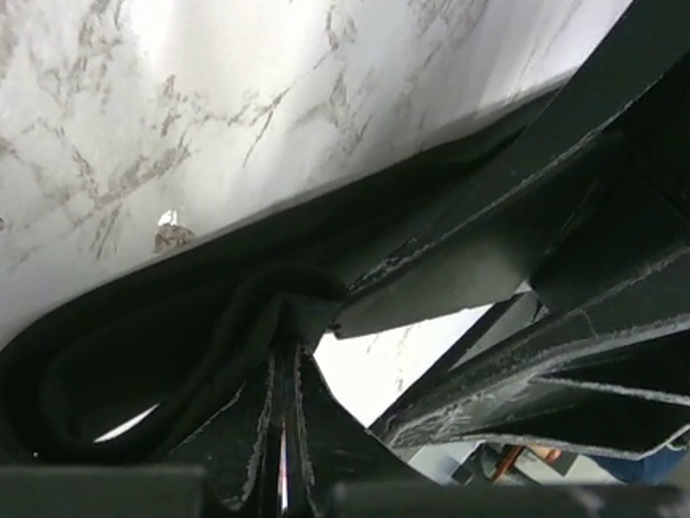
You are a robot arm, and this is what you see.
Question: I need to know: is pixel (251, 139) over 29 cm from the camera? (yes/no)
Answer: No

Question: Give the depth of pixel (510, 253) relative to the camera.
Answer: It's roughly 17.4 cm from the lens.

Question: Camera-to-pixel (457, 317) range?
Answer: Depth: 37.6 cm.

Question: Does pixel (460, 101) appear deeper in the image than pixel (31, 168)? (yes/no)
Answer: Yes

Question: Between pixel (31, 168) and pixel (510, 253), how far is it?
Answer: Approximately 12.7 cm.

